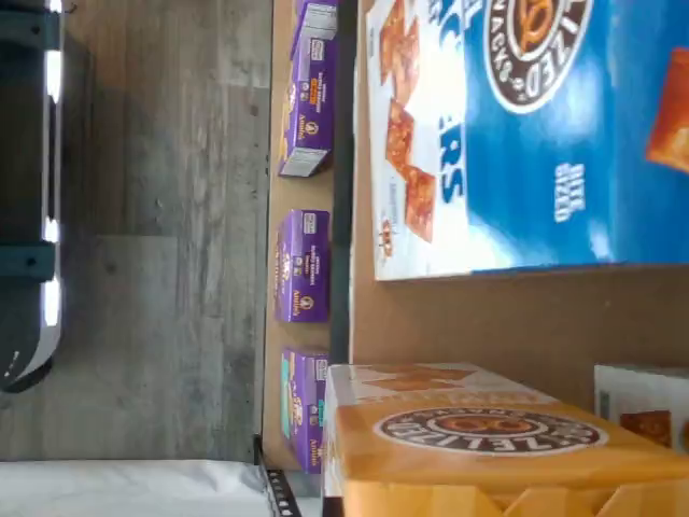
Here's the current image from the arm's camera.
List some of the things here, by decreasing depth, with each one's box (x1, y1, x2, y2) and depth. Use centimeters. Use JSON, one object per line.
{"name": "purple snack box", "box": [279, 0, 337, 177], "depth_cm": 79.9}
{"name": "purple snack box", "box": [275, 209, 329, 322], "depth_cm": 78.7}
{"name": "purple snack box", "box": [281, 349, 327, 474], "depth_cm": 78.7}
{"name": "blue cracker box", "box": [367, 0, 689, 279], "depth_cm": 18.5}

